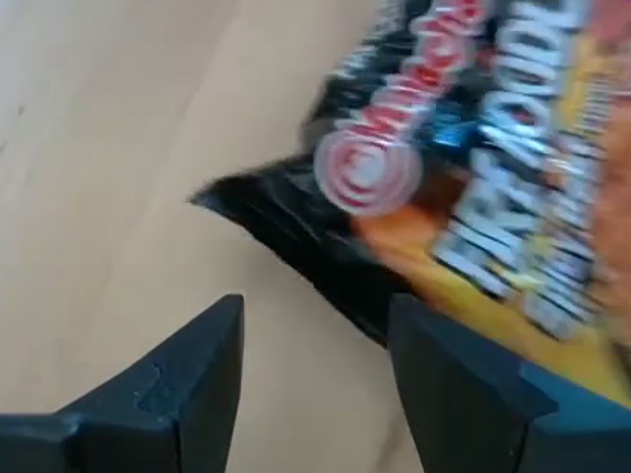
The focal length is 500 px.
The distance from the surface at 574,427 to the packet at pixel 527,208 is 8.2 cm.
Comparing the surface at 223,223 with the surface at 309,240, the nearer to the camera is the surface at 309,240.
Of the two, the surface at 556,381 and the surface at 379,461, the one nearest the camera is the surface at 556,381.
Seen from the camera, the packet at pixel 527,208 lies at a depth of 13.1 cm.
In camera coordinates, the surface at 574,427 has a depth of 5.8 cm.
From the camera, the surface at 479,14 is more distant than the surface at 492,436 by 7.9 cm.
